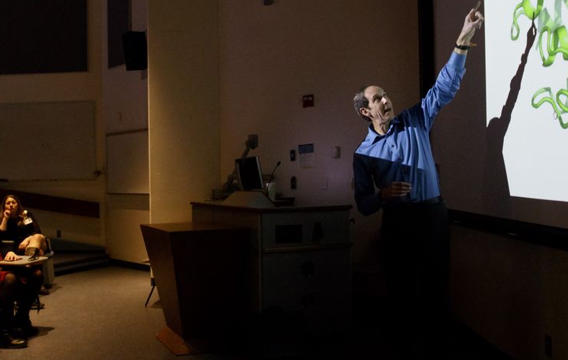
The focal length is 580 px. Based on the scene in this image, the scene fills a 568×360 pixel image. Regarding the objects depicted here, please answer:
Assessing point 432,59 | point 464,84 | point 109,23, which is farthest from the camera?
point 109,23

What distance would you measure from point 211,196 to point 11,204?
1902 mm

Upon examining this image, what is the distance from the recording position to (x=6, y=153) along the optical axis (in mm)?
8019

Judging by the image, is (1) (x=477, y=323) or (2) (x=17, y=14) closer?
(1) (x=477, y=323)

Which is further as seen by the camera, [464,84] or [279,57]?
[279,57]

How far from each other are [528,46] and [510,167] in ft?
2.05

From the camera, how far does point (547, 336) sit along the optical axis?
9.75ft

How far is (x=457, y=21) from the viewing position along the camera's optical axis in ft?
13.0

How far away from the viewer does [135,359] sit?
3.75 metres

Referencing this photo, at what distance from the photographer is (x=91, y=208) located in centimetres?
800

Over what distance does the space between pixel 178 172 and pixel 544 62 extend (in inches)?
154

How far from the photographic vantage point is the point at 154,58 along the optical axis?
226 inches

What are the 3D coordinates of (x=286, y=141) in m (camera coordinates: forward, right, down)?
(5.54, 0.02, -0.37)

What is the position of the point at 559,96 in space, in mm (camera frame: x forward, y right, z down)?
(2493, 1147, -351)

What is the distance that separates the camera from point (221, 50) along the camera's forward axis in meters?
5.76

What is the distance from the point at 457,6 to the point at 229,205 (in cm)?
211

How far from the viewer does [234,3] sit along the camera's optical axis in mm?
5685

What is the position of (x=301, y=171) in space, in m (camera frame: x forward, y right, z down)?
(5.49, 0.17, -0.08)

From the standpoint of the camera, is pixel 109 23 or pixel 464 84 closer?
pixel 464 84

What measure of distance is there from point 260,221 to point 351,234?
1711 millimetres

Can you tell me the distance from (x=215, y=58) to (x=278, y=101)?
32.2 inches

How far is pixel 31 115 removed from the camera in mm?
8058

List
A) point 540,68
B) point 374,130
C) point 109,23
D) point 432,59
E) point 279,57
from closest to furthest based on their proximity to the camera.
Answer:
point 540,68, point 374,130, point 432,59, point 279,57, point 109,23
